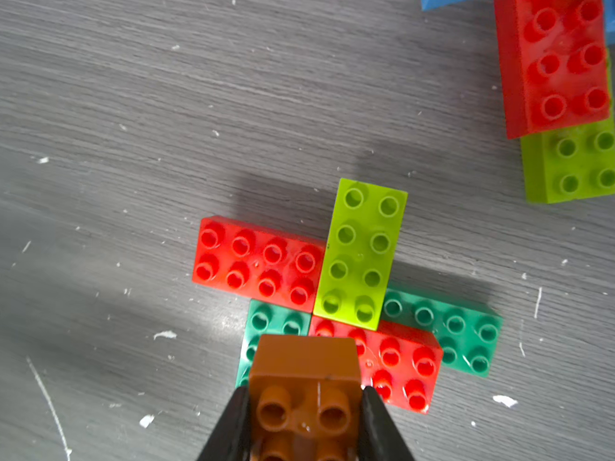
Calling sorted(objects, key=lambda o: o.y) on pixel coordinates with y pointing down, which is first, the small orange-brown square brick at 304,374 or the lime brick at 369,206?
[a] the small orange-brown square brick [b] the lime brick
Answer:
[b]
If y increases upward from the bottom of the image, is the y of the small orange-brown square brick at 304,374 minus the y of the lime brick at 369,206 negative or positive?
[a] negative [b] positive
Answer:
[a]
